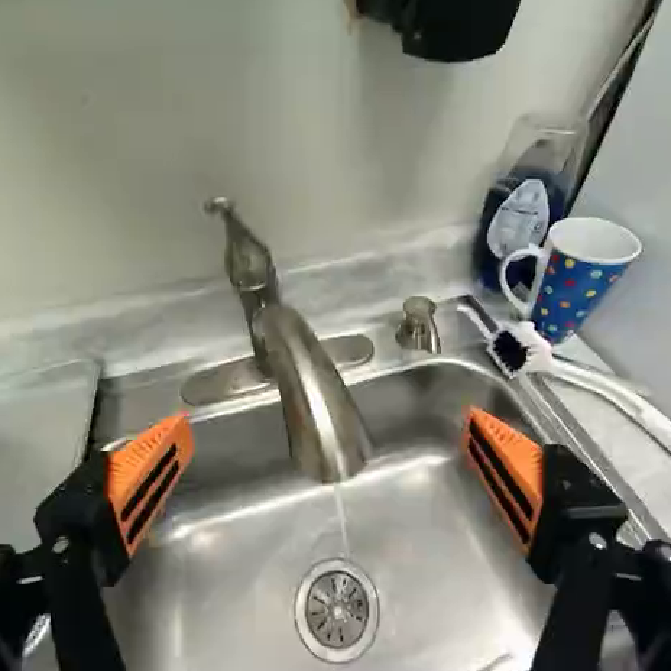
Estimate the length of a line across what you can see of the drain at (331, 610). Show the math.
Actual size ≈ 11.2 cm
Endpoints: (295, 610), (378, 610)
Size in pixels = 378 - 295 = 83 px
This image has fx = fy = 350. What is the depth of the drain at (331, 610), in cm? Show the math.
Depth = focal length × actual size / size in pixels = 350 × 11.2 / 83 = 47.2 cm
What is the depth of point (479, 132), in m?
0.416
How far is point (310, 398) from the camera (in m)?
0.207
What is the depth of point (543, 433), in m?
0.388
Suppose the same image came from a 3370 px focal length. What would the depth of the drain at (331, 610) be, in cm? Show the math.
Depth = focal length × actual size / size in pixels = 3370 × 11.2 / 83 = 454.7 cm
